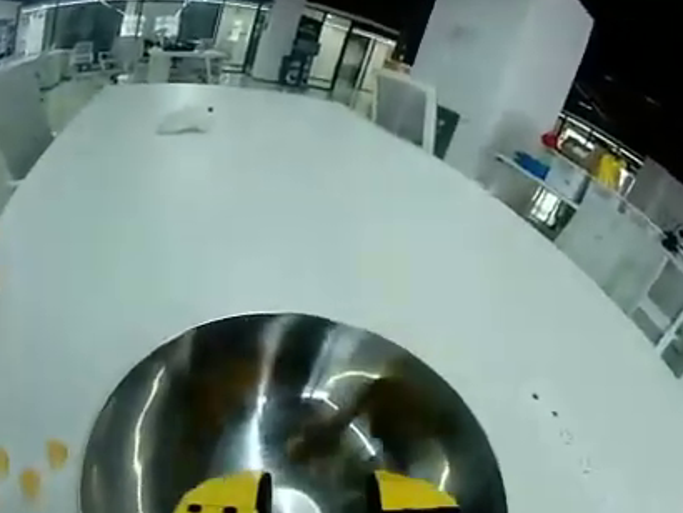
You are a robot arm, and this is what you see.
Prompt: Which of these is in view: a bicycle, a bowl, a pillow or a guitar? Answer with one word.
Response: Bowl

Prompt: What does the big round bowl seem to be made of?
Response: Shiny metal

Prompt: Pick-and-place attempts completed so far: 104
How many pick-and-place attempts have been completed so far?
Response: 104 attempts

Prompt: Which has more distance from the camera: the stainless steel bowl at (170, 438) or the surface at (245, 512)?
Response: That's the stainless steel bowl at (170, 438).

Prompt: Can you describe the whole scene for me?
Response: A large shiny bowl sits on a long white table, with the yellow tips of a gripper over its near edge. A few small orange pieces lie to the left of the bowl and some small dark specks are to its right. Behind the table is an indoor room with desks, chairs, glass doors and a shelf of colourful items.

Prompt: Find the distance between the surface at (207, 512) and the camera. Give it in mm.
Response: The depth is 67 mm.

